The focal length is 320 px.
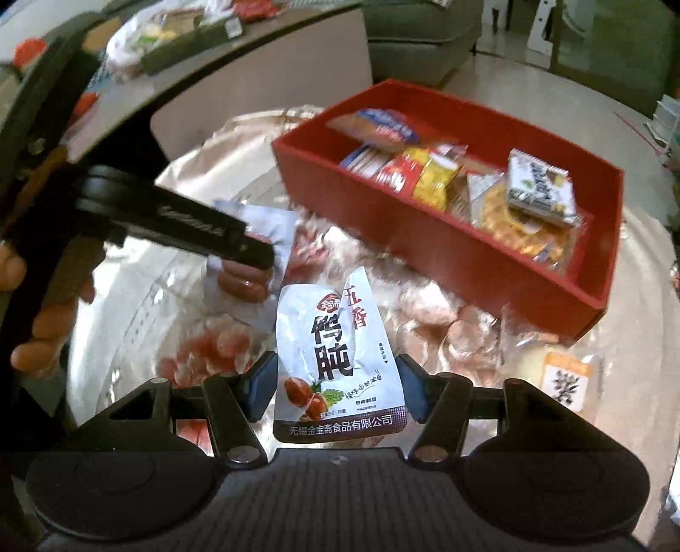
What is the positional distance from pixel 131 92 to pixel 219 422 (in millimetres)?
548

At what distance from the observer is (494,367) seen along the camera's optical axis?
18.9 cm

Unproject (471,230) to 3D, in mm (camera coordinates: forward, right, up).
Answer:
(169, 76, 33)

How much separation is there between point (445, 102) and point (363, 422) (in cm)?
31.8

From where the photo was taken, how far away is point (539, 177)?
202 millimetres

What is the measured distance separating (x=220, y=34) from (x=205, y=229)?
0.474 meters

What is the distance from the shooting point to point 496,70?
3.525 ft

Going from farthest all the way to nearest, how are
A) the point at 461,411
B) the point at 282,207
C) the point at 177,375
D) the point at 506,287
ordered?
the point at 282,207
the point at 177,375
the point at 506,287
the point at 461,411

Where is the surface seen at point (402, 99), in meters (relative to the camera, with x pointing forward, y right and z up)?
(0.316, 0.072, 0.217)

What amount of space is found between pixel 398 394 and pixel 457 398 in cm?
4.1

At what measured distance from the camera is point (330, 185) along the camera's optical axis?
234 millimetres

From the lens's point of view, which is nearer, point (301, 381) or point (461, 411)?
point (461, 411)

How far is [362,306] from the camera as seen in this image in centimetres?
14.0

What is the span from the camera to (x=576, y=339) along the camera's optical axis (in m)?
0.155

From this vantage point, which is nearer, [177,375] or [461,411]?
[461,411]

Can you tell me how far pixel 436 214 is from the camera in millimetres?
180

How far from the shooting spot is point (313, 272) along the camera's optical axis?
251mm
